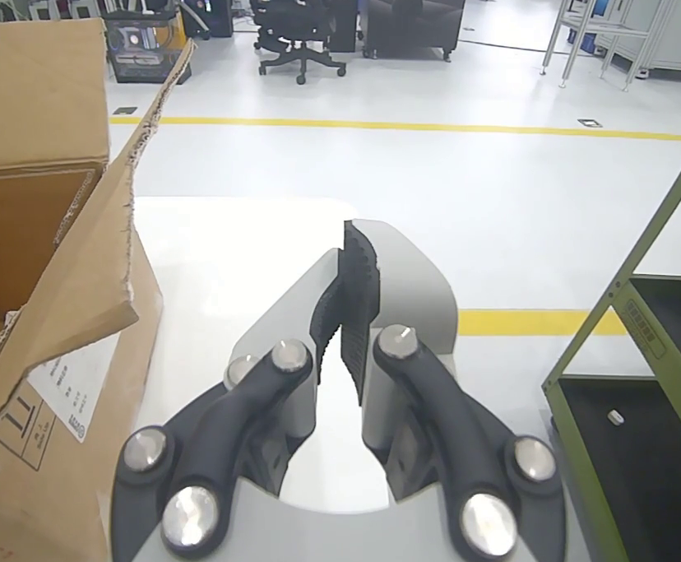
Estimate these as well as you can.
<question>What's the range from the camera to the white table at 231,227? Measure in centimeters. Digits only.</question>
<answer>50.5</answer>
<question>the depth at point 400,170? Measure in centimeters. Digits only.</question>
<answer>186.2</answer>
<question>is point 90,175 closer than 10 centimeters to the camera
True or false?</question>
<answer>False.</answer>
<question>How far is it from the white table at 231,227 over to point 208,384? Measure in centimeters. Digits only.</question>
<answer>22.4</answer>
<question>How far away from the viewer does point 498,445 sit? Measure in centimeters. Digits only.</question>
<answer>7.3</answer>
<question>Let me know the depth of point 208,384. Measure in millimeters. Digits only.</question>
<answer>347</answer>
